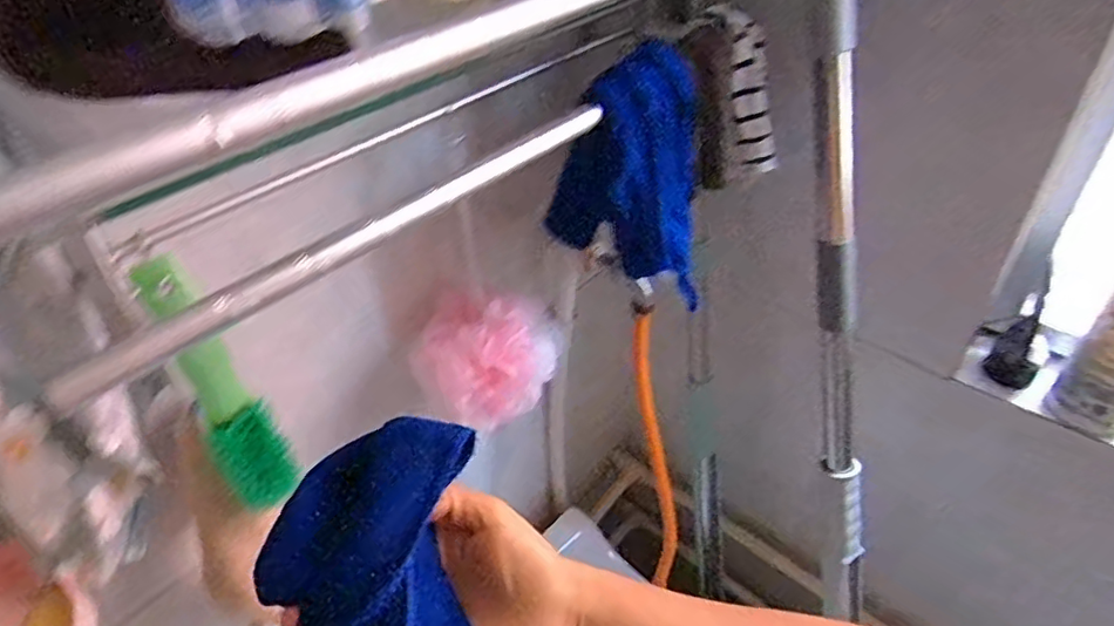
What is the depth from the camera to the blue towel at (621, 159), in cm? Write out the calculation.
Edge pixels: (642, 42), (645, 284)
Physical size across the line of sight ≈ 19.9 cm
Size in the image = √((645 − 642)² + (284 − 42)²) = 242 px
Focal length ≈ 670 px
Distance from the camera = focal length × physical size / size in the image = 670 × 19.9 / 242 = 55.1 cm
